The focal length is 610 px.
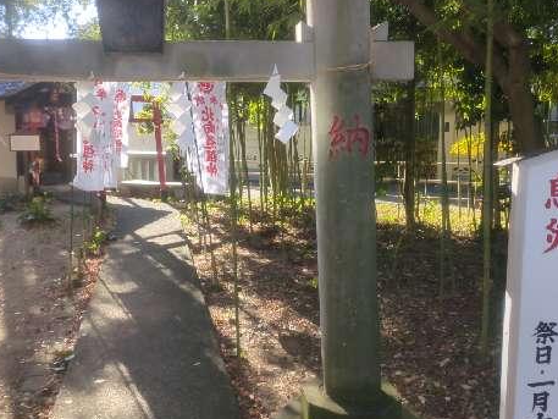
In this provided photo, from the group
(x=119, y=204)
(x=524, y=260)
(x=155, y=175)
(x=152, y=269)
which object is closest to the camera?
(x=524, y=260)

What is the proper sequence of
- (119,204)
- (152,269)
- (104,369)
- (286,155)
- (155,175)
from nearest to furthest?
(104,369) → (152,269) → (286,155) → (119,204) → (155,175)

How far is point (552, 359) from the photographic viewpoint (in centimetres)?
313

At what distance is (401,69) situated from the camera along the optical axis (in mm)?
3347

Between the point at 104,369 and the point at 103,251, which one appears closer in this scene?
the point at 104,369

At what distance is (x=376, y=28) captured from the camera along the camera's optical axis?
3.34 meters

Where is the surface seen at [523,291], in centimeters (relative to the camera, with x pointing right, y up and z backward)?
(120, -40, -305)

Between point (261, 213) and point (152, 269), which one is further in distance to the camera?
point (261, 213)

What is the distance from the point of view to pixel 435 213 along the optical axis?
38.6 feet

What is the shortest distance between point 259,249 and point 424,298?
309 centimetres

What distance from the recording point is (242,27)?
8.12m

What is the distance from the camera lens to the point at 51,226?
10.6 m

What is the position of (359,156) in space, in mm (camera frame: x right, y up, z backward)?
(421, 276, -3221)

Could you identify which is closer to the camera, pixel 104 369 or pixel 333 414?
pixel 333 414

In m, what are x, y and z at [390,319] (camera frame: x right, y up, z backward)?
(1.14, -1.13, -6.37)

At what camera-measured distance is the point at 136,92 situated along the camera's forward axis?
1139cm

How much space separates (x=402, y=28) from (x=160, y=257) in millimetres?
4568

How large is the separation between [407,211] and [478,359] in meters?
4.51

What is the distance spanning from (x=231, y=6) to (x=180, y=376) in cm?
490

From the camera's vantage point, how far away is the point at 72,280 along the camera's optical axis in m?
7.78

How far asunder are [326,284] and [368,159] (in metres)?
0.70

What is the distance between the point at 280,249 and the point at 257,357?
3.66 meters

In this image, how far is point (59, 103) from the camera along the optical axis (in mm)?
13899
